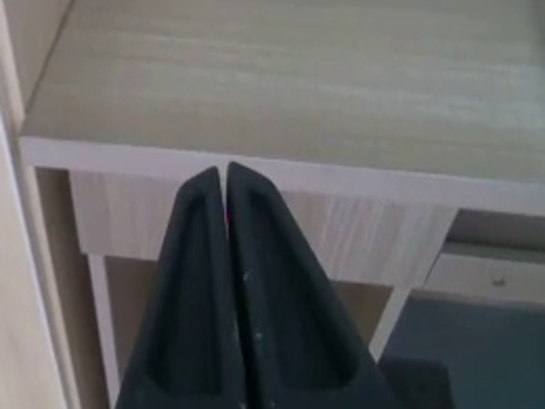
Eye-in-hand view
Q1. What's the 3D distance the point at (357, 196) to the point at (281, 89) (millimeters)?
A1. 97 millimeters.

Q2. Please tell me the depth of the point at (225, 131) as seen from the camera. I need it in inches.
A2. 18.5 inches.

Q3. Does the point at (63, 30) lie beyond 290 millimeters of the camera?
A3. Yes.

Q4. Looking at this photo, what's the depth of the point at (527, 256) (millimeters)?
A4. 557 millimeters.

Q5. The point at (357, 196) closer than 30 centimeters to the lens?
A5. No.

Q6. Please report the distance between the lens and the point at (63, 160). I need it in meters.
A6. 0.453 meters.

